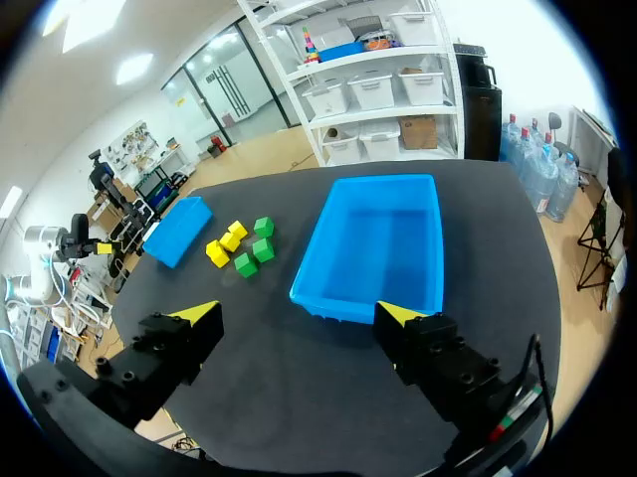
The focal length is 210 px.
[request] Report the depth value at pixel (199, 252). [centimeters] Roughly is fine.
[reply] 51 cm
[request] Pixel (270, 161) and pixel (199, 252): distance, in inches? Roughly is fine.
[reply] 90 in
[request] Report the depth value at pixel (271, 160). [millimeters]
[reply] 2593 mm
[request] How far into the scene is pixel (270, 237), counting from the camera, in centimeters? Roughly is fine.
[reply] 44 cm
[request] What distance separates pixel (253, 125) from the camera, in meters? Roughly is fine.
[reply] 3.48 m
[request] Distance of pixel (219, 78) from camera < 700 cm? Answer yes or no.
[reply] yes
